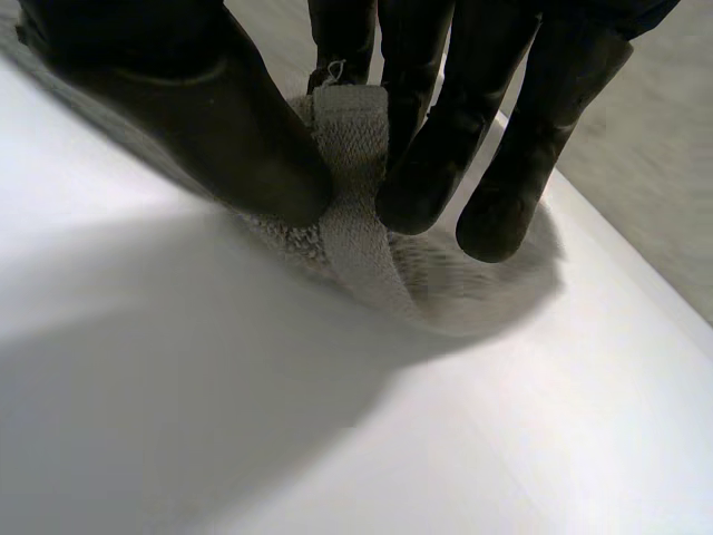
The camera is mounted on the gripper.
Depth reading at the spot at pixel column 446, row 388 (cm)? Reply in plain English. Maybe 21.3 cm.
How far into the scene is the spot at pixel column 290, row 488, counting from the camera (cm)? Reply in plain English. The depth is 14.7 cm.
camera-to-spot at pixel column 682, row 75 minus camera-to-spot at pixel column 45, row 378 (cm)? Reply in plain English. by 39.4 cm
